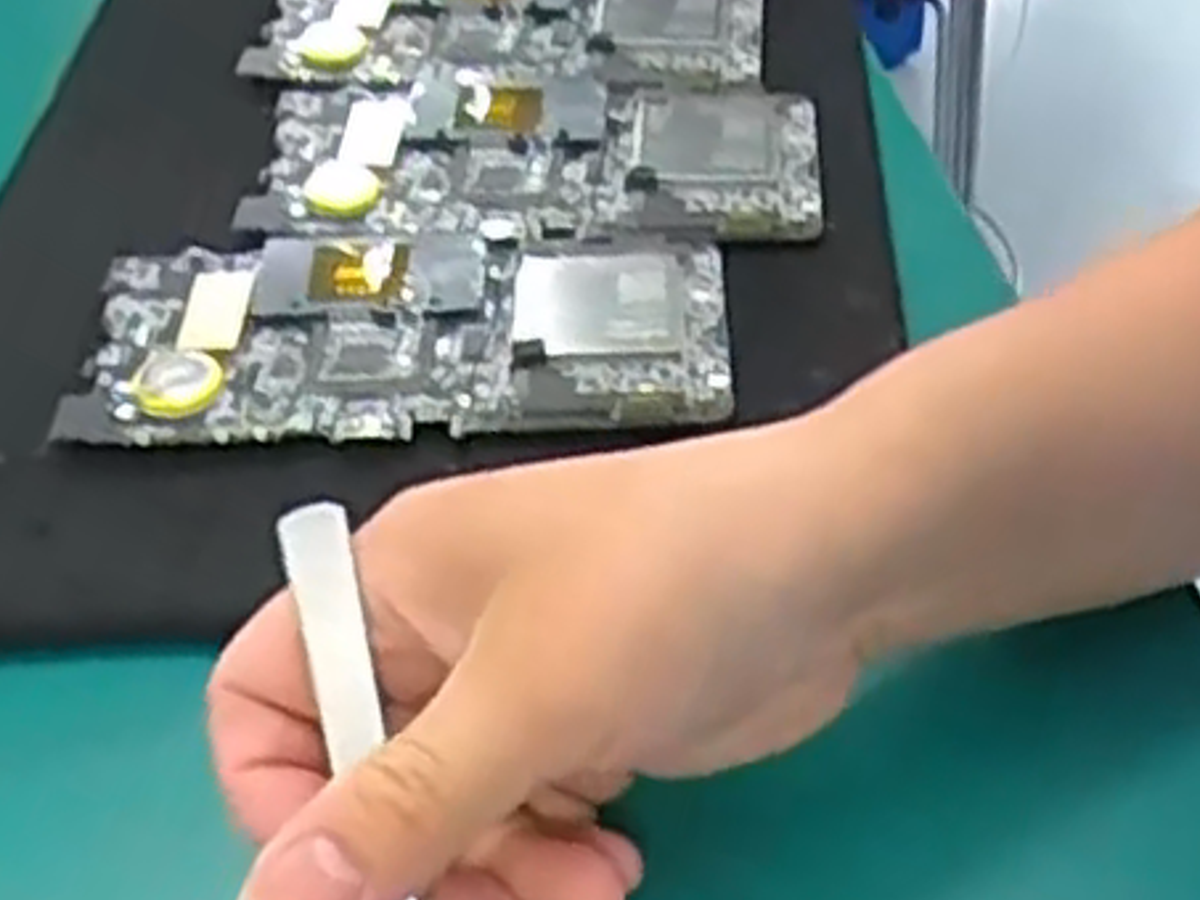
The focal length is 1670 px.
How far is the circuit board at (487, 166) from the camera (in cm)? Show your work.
Edge pixels: (276, 151), (820, 159)
Physical size ≈ 15.7 cm
Size in the image = √((820 − 276)² + (159 − 151)²) = 544 px
Distance from the camera = focal length × physical size / size in the image = 1670 × 15.7 / 544 = 48.2 cm
